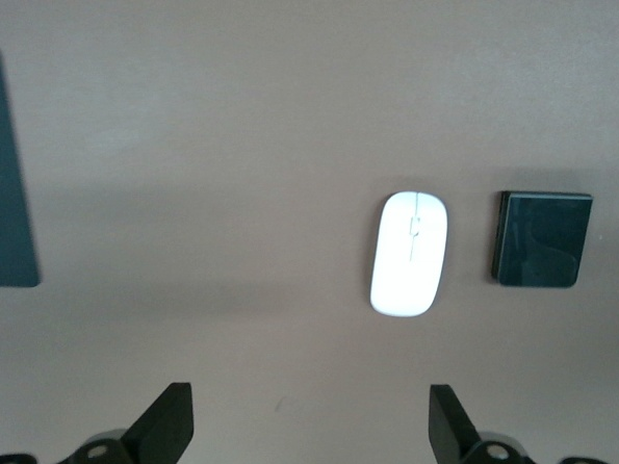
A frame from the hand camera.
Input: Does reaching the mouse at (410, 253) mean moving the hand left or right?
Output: Right
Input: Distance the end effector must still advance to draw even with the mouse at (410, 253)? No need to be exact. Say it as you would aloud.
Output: Eighteen centimetres
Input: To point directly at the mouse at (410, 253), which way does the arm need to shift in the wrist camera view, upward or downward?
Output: Up
